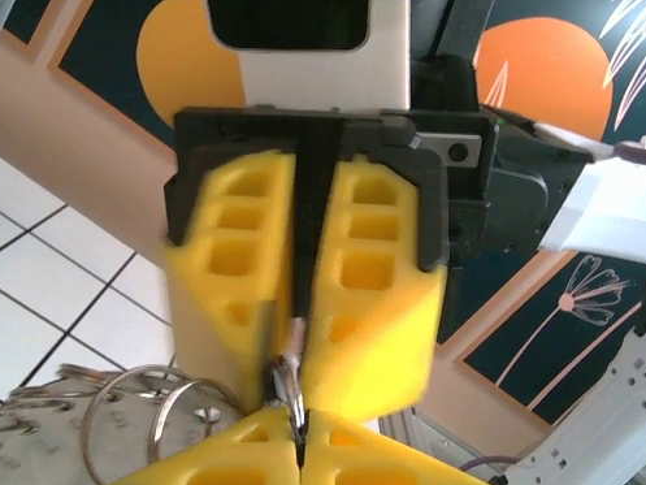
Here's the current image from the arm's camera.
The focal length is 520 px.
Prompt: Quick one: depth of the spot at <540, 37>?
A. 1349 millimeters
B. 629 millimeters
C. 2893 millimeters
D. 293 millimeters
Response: B.

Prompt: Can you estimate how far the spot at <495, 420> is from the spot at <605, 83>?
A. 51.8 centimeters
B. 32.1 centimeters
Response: A.

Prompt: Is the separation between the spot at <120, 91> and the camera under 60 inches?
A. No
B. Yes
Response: B.

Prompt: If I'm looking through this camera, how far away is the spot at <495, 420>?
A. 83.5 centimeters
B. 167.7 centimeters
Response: A.

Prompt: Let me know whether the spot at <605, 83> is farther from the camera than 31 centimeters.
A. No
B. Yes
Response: B.

